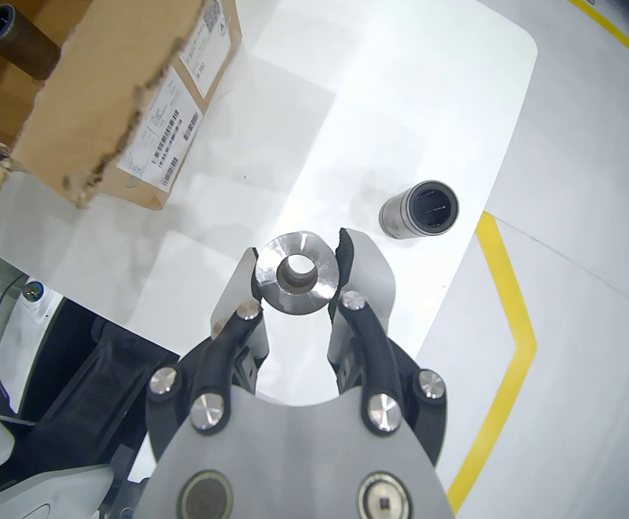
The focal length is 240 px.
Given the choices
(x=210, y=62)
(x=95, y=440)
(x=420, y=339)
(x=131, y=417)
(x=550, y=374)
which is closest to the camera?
(x=210, y=62)

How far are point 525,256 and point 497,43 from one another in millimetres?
908

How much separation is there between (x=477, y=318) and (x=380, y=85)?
935 millimetres

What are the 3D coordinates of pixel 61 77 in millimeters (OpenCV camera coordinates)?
(-135, -95, 116)

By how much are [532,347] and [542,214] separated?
1.783ft

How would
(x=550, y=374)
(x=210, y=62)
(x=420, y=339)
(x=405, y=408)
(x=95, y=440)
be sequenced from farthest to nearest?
(x=550, y=374), (x=95, y=440), (x=420, y=339), (x=210, y=62), (x=405, y=408)

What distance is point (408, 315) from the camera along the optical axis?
27.9cm

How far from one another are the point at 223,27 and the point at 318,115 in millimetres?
131

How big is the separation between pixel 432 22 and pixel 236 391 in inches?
17.37

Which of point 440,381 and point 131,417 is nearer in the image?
point 440,381

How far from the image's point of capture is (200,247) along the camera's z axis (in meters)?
0.274

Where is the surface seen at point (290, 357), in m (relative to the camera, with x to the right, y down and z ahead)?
(-0.018, 0.128, 0.276)

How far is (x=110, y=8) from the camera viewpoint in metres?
0.120

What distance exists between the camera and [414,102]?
0.280 m

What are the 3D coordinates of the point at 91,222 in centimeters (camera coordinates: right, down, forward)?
(-25.5, -3.1, 27.0)

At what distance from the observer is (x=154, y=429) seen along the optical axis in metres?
0.061

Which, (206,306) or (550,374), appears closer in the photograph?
(206,306)

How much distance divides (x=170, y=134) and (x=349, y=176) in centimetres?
19.5

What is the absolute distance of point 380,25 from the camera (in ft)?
0.921

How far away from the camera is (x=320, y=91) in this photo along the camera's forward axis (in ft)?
0.917

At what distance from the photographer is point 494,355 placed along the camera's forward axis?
33.71 inches

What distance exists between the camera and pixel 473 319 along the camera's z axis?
857 millimetres

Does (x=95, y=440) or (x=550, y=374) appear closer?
(x=95, y=440)
